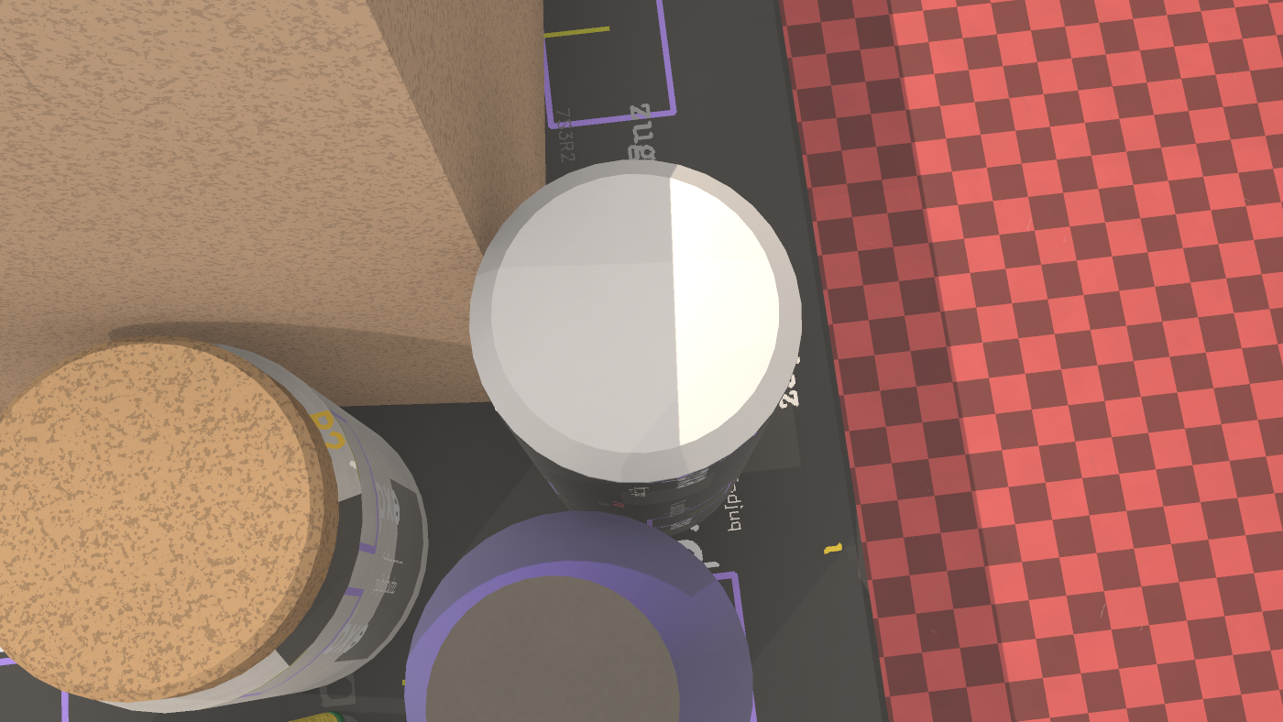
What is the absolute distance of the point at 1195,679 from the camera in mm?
1120

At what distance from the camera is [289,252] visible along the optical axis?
0.647 ft

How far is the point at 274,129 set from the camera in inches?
5.89

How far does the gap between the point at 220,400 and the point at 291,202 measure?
0.221ft

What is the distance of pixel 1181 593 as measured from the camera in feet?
3.729

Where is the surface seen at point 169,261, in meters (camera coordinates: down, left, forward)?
(-0.016, 0.075, 0.200)

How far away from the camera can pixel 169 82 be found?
13.6cm

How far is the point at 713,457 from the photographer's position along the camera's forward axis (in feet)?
0.634

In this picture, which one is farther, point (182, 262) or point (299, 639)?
point (299, 639)

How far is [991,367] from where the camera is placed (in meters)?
1.182

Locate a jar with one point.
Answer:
(197, 529)

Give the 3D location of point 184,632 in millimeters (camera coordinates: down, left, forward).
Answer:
(48, 80, 220)

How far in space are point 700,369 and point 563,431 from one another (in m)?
0.023

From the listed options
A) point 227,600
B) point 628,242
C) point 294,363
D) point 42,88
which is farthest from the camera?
point 294,363

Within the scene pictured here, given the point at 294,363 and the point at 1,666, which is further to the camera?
the point at 1,666

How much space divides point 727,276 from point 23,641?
139 millimetres

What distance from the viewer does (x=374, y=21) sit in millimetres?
124

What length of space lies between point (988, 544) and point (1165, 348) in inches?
10.08
